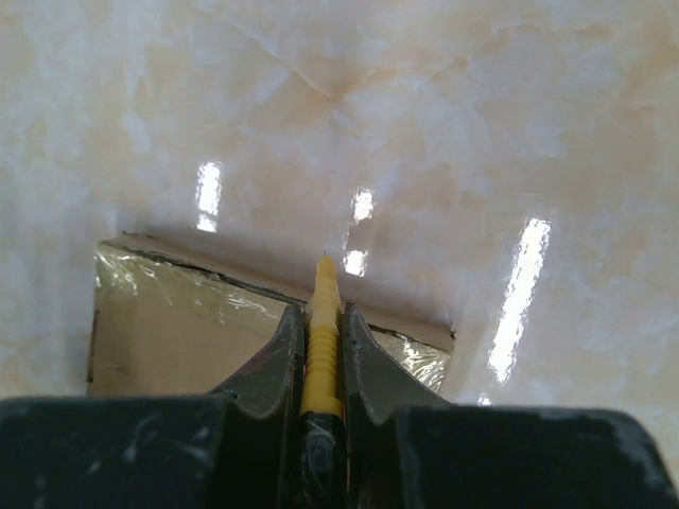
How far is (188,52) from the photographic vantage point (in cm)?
23.2

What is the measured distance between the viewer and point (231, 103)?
234 millimetres

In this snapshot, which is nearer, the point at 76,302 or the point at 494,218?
the point at 494,218

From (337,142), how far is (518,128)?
0.306 ft

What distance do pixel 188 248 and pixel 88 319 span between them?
0.319ft

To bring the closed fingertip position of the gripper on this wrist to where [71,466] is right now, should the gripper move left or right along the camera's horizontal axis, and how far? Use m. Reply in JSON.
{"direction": "left", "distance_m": 0.016}

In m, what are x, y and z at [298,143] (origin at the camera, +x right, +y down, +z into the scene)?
(-0.023, -0.064, 0.232)

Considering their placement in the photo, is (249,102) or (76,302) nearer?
(249,102)

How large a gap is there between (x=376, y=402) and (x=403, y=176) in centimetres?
17.1

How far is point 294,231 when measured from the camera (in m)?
0.243

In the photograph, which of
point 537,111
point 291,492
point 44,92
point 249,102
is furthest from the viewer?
point 44,92

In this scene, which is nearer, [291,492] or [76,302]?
[291,492]

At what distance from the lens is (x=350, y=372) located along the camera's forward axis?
8.9 cm

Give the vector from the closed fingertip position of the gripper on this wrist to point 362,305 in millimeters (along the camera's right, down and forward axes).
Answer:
(17, 8, 96)

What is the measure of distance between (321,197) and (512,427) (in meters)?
0.210

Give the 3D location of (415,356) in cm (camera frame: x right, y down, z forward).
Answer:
(3.8, 5.0, 20.9)

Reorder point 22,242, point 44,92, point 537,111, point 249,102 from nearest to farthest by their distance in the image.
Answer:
point 537,111 < point 249,102 < point 44,92 < point 22,242

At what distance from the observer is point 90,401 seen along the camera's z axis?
0.116ft

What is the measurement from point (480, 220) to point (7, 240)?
0.310 meters

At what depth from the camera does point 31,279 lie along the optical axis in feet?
0.941

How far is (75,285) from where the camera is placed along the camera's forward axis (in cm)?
28.1

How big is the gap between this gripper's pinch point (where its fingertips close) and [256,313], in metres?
0.084

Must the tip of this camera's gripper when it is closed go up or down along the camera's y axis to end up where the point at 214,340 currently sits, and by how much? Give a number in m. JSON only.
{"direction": "down", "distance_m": 0.026}

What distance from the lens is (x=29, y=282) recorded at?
0.288 meters

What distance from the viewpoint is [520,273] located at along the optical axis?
22.5 centimetres

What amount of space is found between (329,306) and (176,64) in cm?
18.3

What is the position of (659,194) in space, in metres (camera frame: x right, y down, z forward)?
(0.159, -0.031, 0.204)
